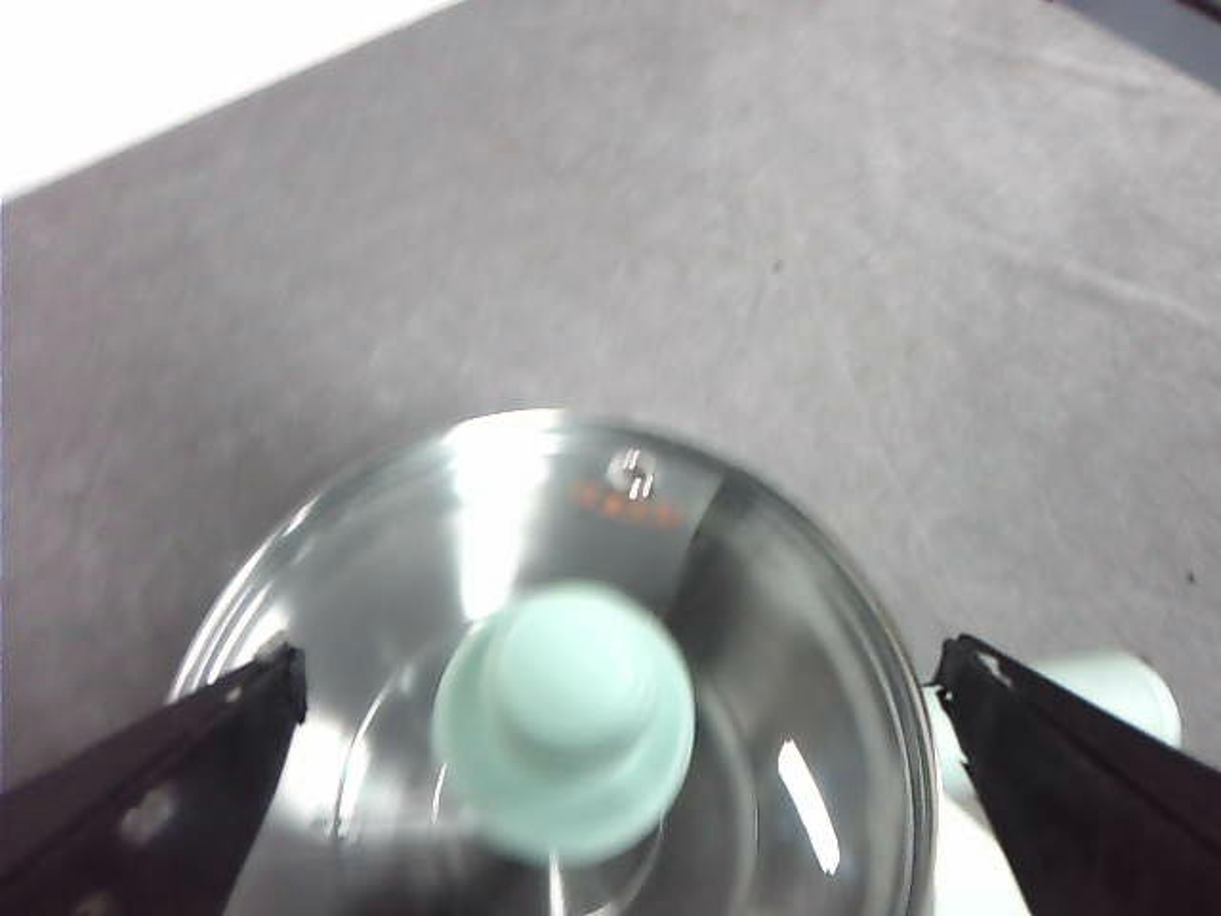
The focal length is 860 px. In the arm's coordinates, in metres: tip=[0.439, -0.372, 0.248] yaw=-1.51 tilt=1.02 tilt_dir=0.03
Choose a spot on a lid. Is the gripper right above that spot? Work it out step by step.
Lid: at (516, 554)
Going straight down, the gripper lands at: (621, 736)
Error right in the picture ≈ -0.025 m
Error up in the picture ≈ 0.067 m
Picture right, in the arm's axes = (cos(yaw), sin(yaw)) = (cos(-1.51), sin(-1.51)) = (0.061, -0.998)
Picture up, in the arm's axes = (-sin(yaw), cos(yaw)) = (0.998, 0.061)
Move = error right * picture right + error up * picture up = -0.025 * (0.061, -0.998) + 0.067 * (0.998, 0.061) = (0.065, 0.029) m
Goal = tip + move = (0.439, -0.372) + (0.065, 0.029) = (0.504, -0.343) m
Length of the move = sqrt(0.065^2 + 0.029^2) = 0.071 m
Lined up (within 0.02 m)? 0.071 >= 0.02, so no
